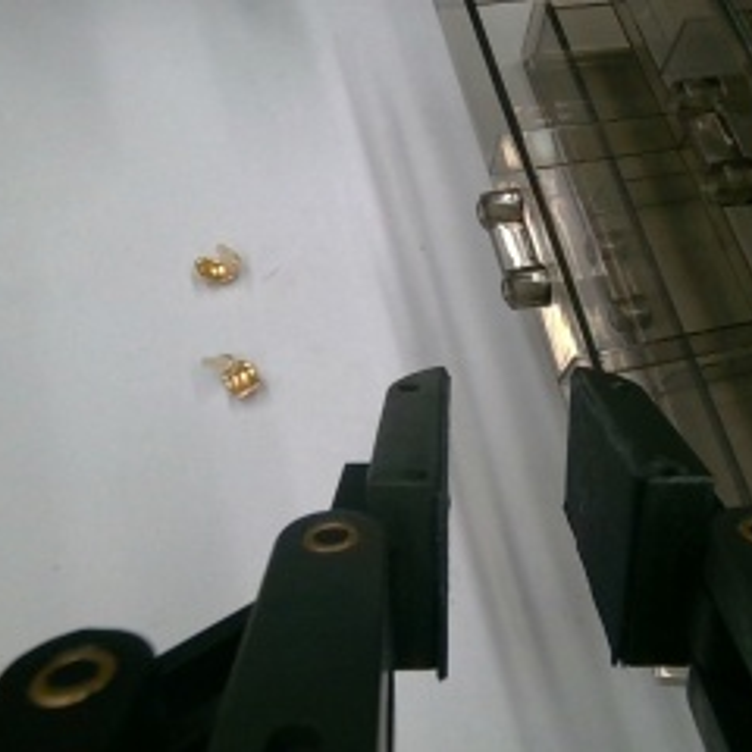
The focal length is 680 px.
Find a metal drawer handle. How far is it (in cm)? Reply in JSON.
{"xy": [524, 283], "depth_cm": 17.3}
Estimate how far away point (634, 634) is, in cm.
7.6
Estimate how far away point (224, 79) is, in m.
0.264
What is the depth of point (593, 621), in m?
0.201
